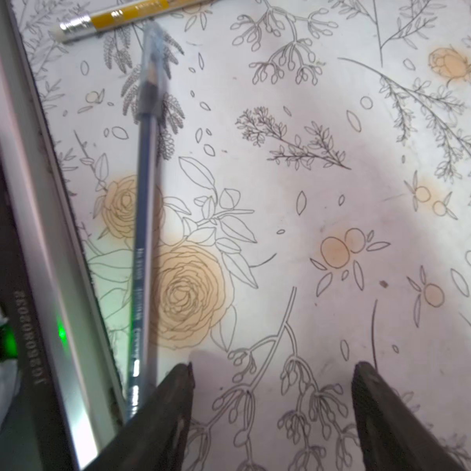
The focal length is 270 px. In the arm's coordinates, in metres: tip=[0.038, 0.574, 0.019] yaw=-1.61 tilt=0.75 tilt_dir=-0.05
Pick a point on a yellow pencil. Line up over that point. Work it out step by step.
Yellow pencil: pixel (109, 18)
Where the gripper would land: (272, 379)
Gap right in the image ≈ -0.083 m
Gap up in the image ≈ 0.155 m
Image right, in the arm's axes = (cos(yaw), sin(yaw)) = (cos(-1.61), sin(-1.61)) = (-0.039, -0.999)
Image up, in the arm's axes = (-sin(yaw), cos(yaw)) = (0.999, -0.039)
Move = gap right × image right + gap up × image up = -0.083 × (-0.039, -0.999) + 0.155 × (0.999, -0.039) = (0.158, 0.077) m
Target = tip + move = (0.038, 0.574) + (0.158, 0.077) = (0.196, 0.651) m
Length of the move = √(0.158² + 0.077²) = 0.176 m
Lined up already (within 0.02 m)? 0.176 ≥ 0.02, so no
